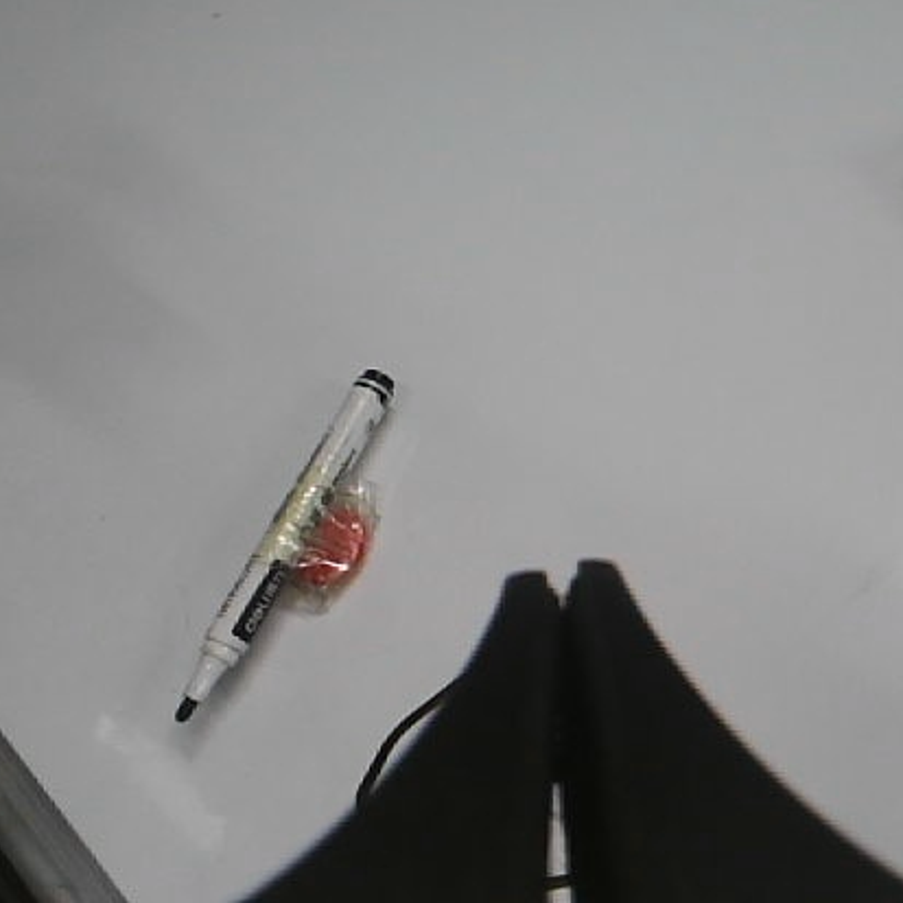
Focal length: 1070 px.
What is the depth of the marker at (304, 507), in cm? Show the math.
Real span ≈ 13.9 cm
Opposite edges: (178, 720), (384, 375)
Span in pixels = √((384 - 178)² + (720 - 375)²) = 402 px
Distance from the camera = focal length × real span / span in pixels = 1070 × 13.9 / 402 = 37.0 cm
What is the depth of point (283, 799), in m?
0.35
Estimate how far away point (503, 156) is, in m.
0.49
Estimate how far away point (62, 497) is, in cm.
43.4
